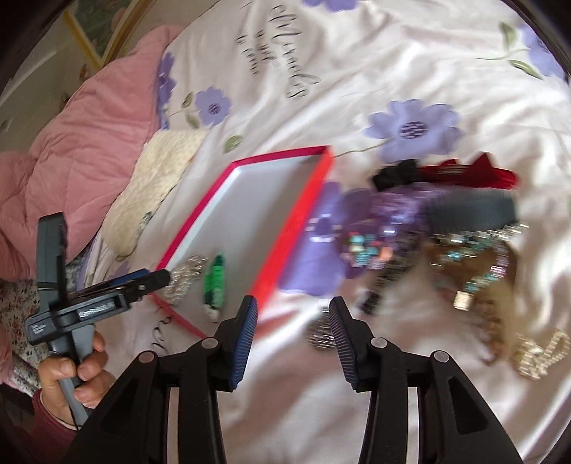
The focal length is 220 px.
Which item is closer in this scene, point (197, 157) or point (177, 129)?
point (197, 157)

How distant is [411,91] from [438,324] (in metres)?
0.38

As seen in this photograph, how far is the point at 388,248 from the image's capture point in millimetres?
188

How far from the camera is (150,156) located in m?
0.58

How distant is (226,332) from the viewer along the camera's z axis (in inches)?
3.40

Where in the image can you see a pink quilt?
(71, 143)

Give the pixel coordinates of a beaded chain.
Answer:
[539,353]

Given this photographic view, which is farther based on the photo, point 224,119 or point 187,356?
point 224,119

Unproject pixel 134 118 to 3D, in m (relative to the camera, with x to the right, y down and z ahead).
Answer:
(-0.528, -0.431, 0.516)

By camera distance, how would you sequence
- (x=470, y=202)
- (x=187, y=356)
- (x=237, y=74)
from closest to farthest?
(x=187, y=356) < (x=470, y=202) < (x=237, y=74)

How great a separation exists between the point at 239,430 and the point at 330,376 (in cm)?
8.9

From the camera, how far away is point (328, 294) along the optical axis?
210mm

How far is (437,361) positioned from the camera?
6.0 centimetres

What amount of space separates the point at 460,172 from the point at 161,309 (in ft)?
1.25

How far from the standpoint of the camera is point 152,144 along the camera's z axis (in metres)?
0.59

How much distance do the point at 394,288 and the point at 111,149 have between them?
798 mm

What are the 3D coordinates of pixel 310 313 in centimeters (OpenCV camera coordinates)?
(1.9, 6.4, 20.0)

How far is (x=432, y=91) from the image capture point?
0.833ft

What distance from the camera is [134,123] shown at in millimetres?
523
